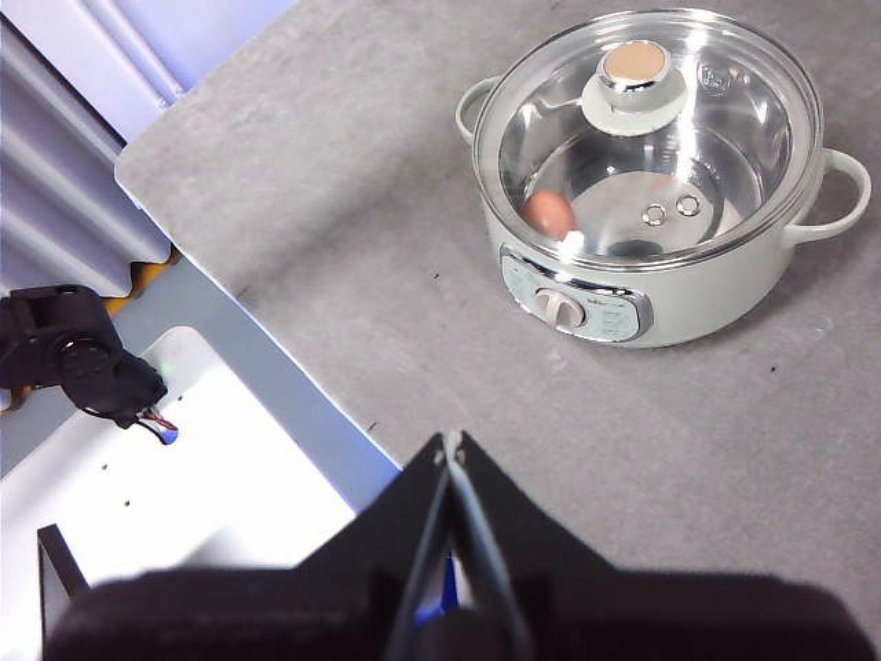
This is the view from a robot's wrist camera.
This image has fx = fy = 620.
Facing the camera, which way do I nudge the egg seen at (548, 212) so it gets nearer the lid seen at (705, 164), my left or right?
left

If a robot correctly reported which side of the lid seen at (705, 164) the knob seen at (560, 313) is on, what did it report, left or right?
left

